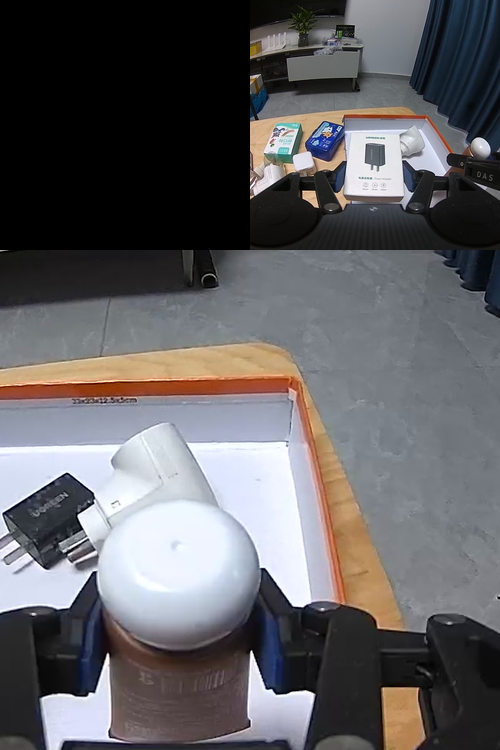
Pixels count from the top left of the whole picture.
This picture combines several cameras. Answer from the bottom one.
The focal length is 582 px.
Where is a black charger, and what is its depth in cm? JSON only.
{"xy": [48, 522], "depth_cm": 30.5}
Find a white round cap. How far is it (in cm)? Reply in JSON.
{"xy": [178, 576], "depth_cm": 10.0}
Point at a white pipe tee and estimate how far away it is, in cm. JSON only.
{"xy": [160, 471], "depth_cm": 28.4}
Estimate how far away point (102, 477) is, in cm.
35.6
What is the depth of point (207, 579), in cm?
10.0
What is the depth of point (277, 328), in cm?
125.3
